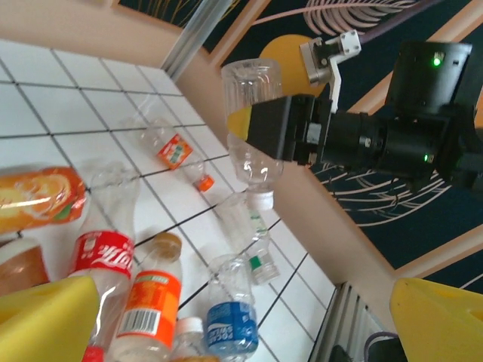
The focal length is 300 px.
**Compared with panning right, does panning the camera left carry less or more chance of the orange label @ x=153, y=302 blocking the middle of the view?**
more

**Is it wrong to say the blue label @ x=232, y=322 isn't to the left of the orange label @ x=153, y=302?**
no

